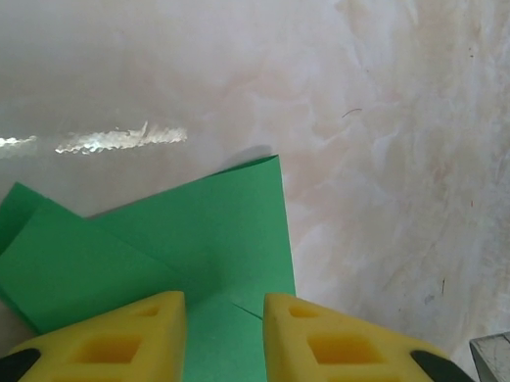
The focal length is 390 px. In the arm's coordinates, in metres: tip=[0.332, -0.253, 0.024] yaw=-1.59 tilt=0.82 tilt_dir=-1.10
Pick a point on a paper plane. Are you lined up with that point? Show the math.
Paper plane: at (208, 224)
Where the gripper would land if it went straight down: (203, 299)
Gap right in the picture ≈ 0.002 m
Gap up in the picture ≈ 0.020 m
Picture right, in the arm's axes = (cos(yaw), sin(yaw)) = (cos(-1.59), sin(-1.59)) = (-0.019, -1.000)
Picture up, in the arm's axes = (-sin(yaw), cos(yaw)) = (1.000, -0.019)
Move = gap right × picture right + gap up × picture up = 0.002 × (-0.019, -1.000) + 0.020 × (1.000, -0.019) = (0.020, -0.002) m
Target = tip + move = (0.332, -0.253) + (0.020, -0.002) = (0.352, -0.255) m
Distance to move = √(0.020² + (-0.002)²) = 0.02010 m
Lined up (within 0.02 m)? 0.02010 ≥ 0.02, so no
